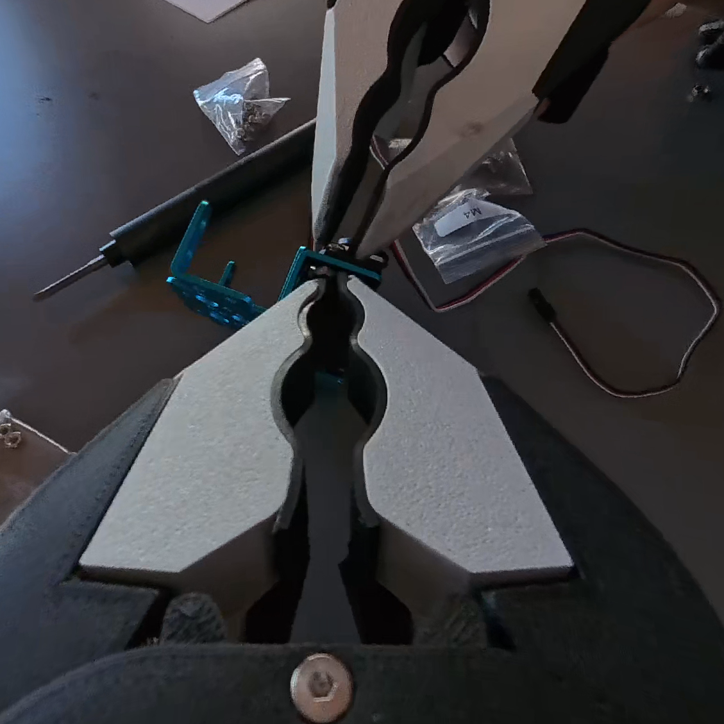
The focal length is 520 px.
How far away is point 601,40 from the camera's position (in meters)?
0.127

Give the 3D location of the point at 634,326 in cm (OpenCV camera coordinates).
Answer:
(10.4, -1.5, 20.4)

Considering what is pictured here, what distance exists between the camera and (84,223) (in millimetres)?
229

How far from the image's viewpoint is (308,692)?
5.4cm

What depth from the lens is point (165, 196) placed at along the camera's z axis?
9.32 inches

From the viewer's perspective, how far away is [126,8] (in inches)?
12.25

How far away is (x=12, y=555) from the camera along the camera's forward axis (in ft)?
0.217

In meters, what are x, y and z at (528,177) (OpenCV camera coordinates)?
(0.077, -0.088, 0.241)

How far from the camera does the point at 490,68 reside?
0.131 meters

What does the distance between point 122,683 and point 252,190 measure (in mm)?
212

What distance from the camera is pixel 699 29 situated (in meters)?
0.288

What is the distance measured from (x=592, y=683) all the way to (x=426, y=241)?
0.553 feet

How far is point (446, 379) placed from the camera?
3.80 inches

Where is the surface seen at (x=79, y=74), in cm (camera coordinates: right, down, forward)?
(-16.5, -16.8, 28.0)
